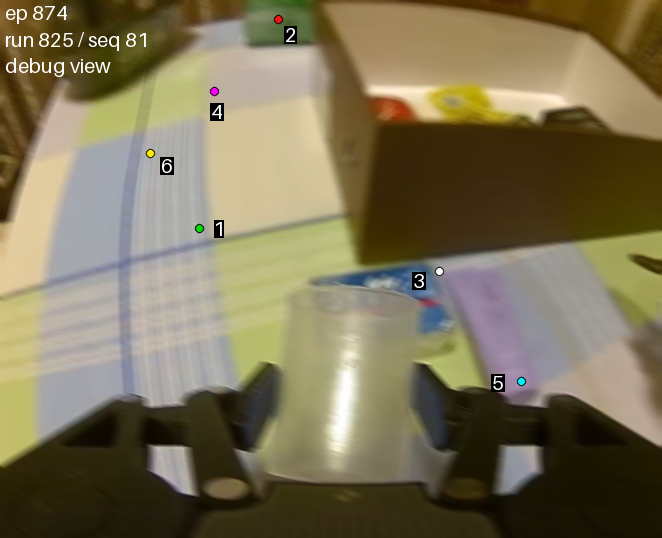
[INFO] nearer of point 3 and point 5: point 5
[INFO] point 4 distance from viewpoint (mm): 422
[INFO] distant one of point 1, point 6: point 6
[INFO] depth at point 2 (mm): 454
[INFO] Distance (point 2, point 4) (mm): 140
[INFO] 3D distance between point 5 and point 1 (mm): 249
